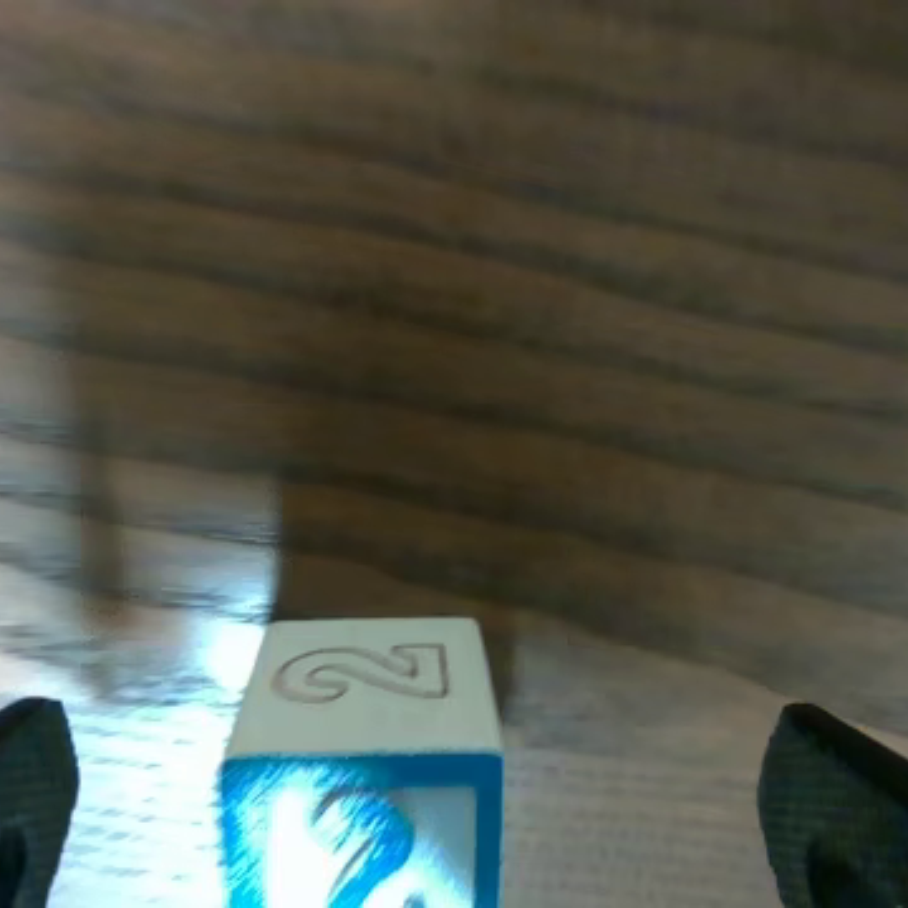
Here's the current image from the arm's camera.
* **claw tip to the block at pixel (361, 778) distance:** 0.6 inches
